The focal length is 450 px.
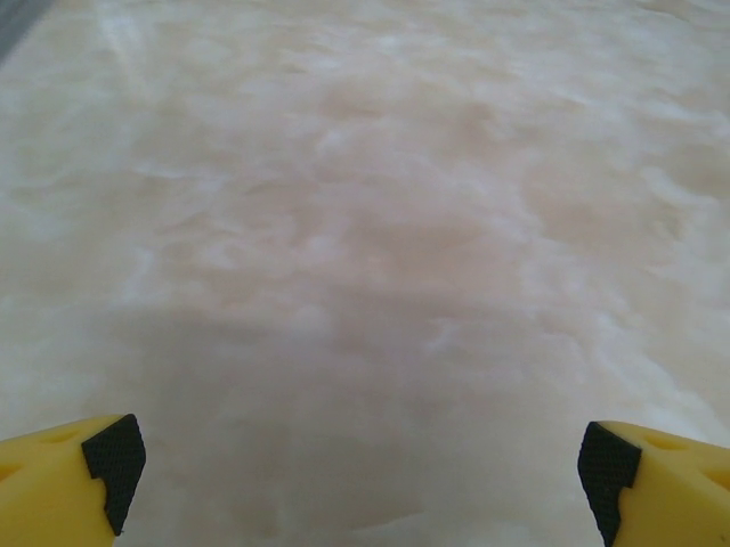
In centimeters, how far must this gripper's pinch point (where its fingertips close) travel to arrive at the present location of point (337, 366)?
6.3

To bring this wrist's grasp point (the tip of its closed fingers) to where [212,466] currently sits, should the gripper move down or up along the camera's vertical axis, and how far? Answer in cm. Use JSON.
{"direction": "down", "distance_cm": 2.5}

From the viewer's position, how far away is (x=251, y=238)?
0.181 m

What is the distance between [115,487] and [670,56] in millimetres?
329

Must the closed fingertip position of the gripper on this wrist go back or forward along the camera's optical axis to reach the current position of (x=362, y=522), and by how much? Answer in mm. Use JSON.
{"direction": "forward", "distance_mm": 39}

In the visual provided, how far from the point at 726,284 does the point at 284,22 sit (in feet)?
0.833

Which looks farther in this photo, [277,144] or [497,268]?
[277,144]

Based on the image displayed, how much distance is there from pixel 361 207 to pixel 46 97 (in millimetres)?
166

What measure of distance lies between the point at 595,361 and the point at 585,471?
7.9cm

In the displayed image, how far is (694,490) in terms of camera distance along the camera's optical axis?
2.53 inches

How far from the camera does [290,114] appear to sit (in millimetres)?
217

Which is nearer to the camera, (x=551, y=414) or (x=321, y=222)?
(x=551, y=414)

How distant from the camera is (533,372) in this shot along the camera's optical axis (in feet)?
0.519

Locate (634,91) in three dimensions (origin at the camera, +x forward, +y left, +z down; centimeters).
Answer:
(23.8, -14.9, -10.0)

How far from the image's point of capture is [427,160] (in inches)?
8.12

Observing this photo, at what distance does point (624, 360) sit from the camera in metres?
0.162

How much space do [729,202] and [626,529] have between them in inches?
7.47

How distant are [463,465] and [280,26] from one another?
24.3 cm

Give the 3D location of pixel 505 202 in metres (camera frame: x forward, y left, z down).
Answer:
(0.196, -0.065, -0.033)

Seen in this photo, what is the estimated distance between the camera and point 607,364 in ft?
0.528

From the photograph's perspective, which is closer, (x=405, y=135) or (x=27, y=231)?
(x=27, y=231)

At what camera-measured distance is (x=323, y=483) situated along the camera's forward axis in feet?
0.451

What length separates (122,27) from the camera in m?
0.246

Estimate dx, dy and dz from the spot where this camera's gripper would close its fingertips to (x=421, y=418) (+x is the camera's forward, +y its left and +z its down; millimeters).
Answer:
(55, -20, 13)

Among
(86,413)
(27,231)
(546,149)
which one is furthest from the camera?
(546,149)

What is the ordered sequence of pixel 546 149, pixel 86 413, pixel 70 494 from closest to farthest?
pixel 70 494 → pixel 86 413 → pixel 546 149

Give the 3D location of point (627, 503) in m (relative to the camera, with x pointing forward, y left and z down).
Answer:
(0.079, -0.048, 0.040)
